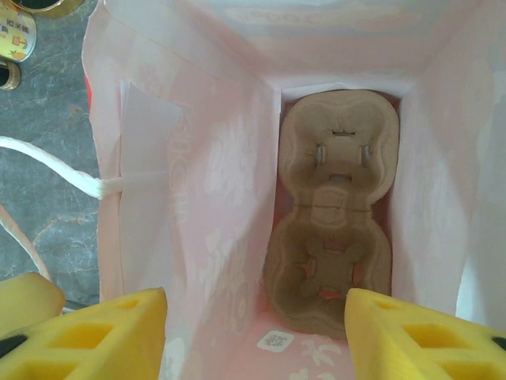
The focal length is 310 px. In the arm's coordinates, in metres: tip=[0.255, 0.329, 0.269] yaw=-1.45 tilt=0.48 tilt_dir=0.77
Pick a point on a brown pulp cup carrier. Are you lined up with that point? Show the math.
Brown pulp cup carrier: pixel (329, 248)
Where the gripper would land: (321, 212)
Error right in the image ≈ 0.007 m
Error up in the image ≈ -0.034 m
Image right, in the arm's axes = (cos(yaw), sin(yaw)) = (cos(-1.45), sin(-1.45)) = (0.121, -0.993)
Image up, in the arm's axes = (-sin(yaw), cos(yaw)) = (0.993, 0.121)
Move = error right * image right + error up * image up = 0.007 * (0.121, -0.993) + (-0.034) * (0.993, 0.121) = (-0.033, -0.011) m
Goal = tip + move = (0.255, 0.329) + (-0.033, -0.011) = (0.222, 0.318) m
Distance to move = sqrt((-0.033)^2 + (-0.011)^2) = 0.035 m
Lined up (within 0.02 m)? 0.035 >= 0.02, so no
